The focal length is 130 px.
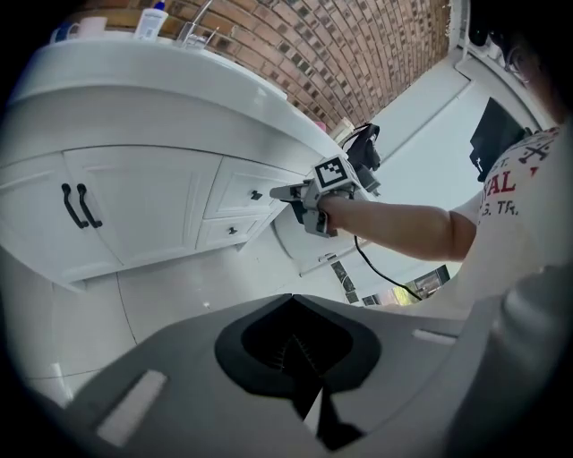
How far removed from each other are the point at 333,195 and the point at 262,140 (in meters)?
0.192

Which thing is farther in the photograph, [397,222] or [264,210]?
[264,210]

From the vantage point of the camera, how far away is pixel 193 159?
0.212 metres

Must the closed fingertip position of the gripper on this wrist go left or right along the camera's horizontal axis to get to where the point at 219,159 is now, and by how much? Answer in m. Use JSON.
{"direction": "left", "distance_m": 0.150}

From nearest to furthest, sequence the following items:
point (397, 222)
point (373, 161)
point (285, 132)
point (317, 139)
point (397, 222)
point (285, 132)
point (317, 139)
point (373, 161)

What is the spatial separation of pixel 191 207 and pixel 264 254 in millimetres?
669

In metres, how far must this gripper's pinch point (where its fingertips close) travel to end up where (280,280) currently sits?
0.862

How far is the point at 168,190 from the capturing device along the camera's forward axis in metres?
0.226

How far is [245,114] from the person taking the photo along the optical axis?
6.84 inches

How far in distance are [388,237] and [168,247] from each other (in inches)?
23.45

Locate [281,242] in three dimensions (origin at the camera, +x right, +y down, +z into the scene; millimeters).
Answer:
(-55, 140, 1098)

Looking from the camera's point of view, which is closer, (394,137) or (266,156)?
(266,156)

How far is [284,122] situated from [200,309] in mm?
749

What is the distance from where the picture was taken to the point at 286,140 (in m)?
0.297

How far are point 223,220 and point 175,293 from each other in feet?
1.377

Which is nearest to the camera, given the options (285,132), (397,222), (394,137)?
(397,222)

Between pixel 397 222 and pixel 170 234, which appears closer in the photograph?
pixel 397 222

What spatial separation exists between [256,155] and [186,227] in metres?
0.291

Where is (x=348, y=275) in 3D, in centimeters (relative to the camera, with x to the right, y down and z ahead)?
(66.8, 55.7, 137.1)

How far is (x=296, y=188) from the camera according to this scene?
0.945ft

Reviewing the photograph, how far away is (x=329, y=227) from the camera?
10.51 inches

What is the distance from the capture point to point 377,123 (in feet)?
3.797

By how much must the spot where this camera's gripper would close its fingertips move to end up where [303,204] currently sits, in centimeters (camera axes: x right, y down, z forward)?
(2.3, -9.6, 15.7)

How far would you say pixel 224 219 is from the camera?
0.430 metres

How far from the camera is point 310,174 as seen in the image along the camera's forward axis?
483mm

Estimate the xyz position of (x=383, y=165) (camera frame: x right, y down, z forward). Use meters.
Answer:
(0.997, -0.628, 1.173)

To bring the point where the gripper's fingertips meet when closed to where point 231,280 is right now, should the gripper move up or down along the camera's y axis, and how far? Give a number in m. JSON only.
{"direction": "down", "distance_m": 0.243}
